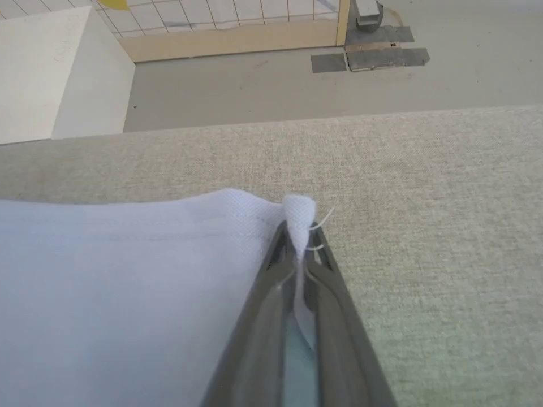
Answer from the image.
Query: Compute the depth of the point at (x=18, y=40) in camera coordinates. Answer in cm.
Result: about 58.1 cm
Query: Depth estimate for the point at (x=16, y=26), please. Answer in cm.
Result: about 57.5 cm
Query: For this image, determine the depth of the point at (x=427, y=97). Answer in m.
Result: about 0.574 m
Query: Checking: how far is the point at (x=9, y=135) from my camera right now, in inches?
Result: about 19.1 in
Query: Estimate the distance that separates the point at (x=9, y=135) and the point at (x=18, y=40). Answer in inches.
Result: about 10.0 in
